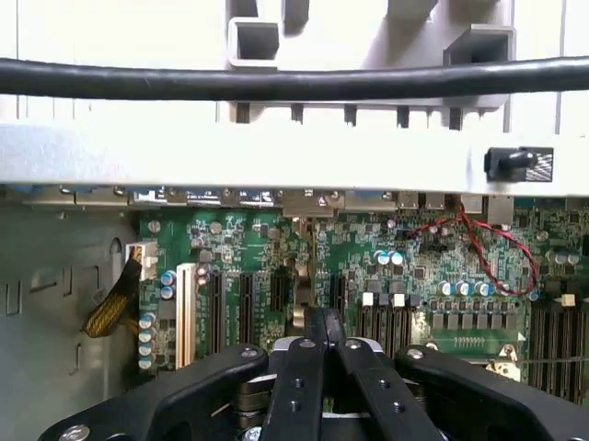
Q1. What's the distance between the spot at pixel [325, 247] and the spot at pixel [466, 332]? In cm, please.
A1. 11.6 centimeters.

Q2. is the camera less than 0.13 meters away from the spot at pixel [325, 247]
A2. Nope.

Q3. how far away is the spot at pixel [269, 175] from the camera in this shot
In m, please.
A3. 0.096 meters.

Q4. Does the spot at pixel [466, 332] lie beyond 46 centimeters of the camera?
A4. Nope.

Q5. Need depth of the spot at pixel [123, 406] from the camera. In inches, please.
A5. 3.2 inches.

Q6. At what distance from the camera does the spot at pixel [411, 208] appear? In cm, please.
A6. 23.5 centimeters.

